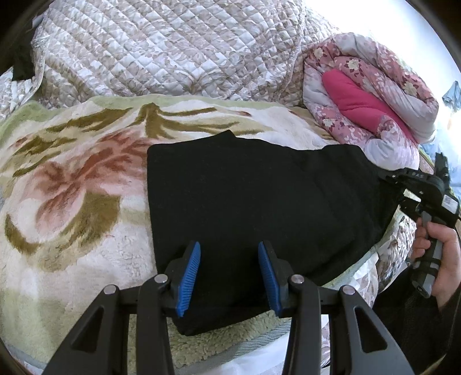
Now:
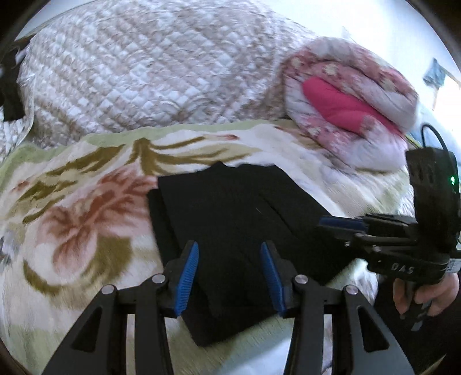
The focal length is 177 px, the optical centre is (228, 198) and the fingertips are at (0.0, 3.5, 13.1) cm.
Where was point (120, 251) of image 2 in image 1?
[106, 210]
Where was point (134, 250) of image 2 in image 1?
[122, 210]
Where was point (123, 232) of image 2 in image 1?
[113, 189]
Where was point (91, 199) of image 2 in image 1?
[87, 156]
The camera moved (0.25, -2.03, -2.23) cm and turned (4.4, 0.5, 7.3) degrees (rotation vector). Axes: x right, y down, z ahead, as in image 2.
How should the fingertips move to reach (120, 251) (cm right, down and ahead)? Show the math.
Same point in image 1: (106, 210)
Lens distortion: too large to triangulate
Depth by eye ~ 15.7 cm
Right of the camera ~ -11.4 cm
Down from the camera ~ 5.7 cm
From the fingertips = (right, down, depth) - fingertips = (-11.4, 5.7, 15.7) - (0.0, 3.5, 13.1) = (-11.4, 2.2, 2.6) cm
Would the fingertips close on that exact spot? no
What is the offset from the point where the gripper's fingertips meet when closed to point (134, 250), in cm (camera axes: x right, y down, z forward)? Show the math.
Same point in image 1: (122, 210)
Lens distortion: noticeable, but triangulation still works here
Corrected for the turn = (122, 210) rotated by (-4.4, -0.5, -7.3) degrees = (122, 238)
Parallax in x = 122 - 134 = -12 px
Pixels from centre = 122 - 228 = -106 px
Depth = (focal length * move right - pixels from centre * move ahead) / parallax = (177 * 0.25 - (-106) * (-2.23)) / (-12) = (44.25 - 236.38) / (-12) = -192.13 / (-12) = 16.0 cm
Right of the camera ~ -9.7 cm
Down from the camera ~ 5.4 cm
From the fingertips = (right, down, depth) - fingertips = (-9.7, 5.4, 16.0) - (0.0, 3.5, 13.1) = (-9.7, 1.9, 2.9) cm
Would the fingertips close on that exact spot? no
